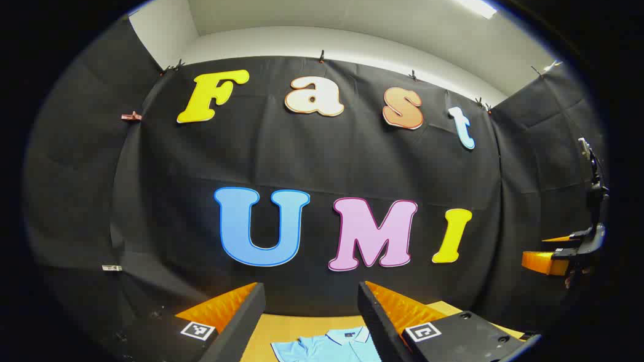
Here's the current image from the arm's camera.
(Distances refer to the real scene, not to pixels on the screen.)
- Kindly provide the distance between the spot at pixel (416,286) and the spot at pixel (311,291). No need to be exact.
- 50 cm
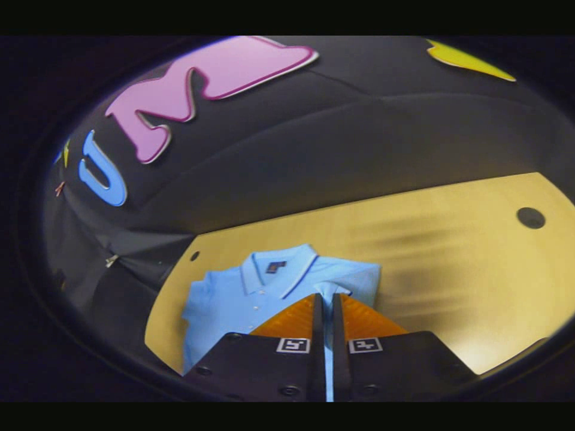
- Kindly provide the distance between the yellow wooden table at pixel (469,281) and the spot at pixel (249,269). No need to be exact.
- 39 cm
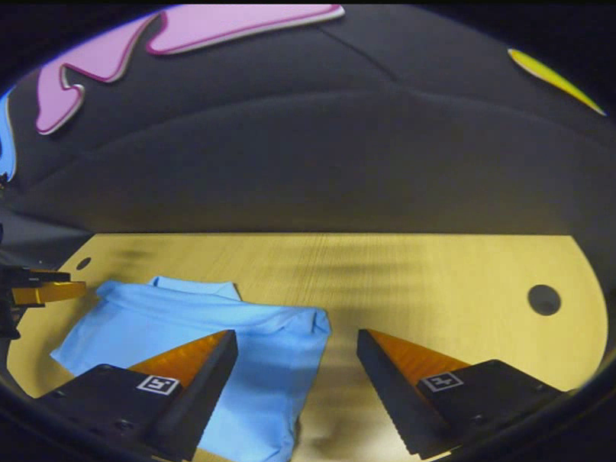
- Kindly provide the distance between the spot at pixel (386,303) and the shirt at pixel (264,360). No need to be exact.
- 16 cm
